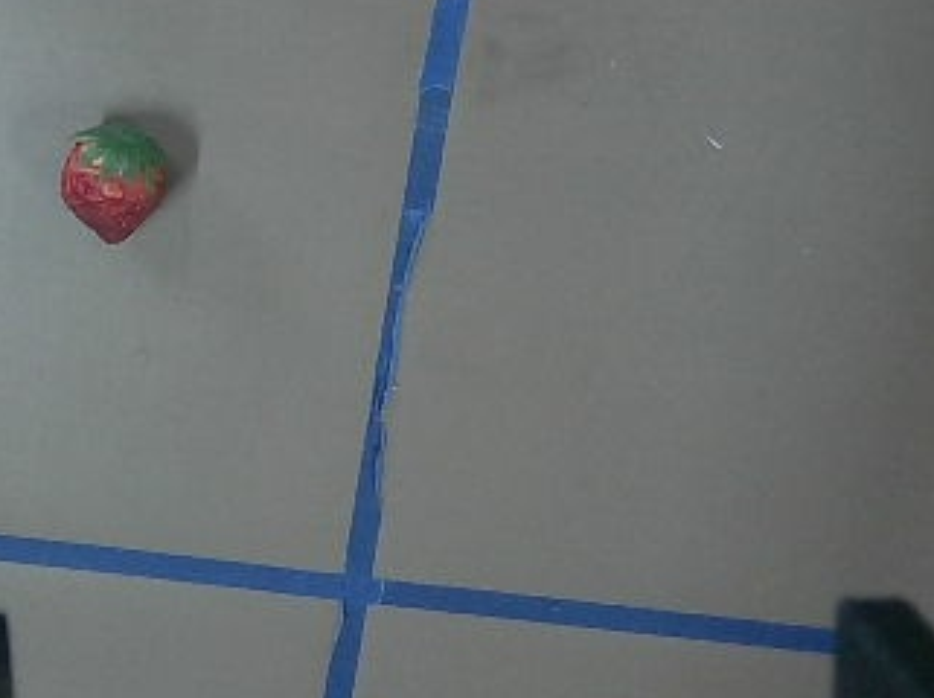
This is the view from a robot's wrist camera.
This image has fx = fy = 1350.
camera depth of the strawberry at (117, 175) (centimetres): 39.3
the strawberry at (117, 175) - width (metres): 0.032
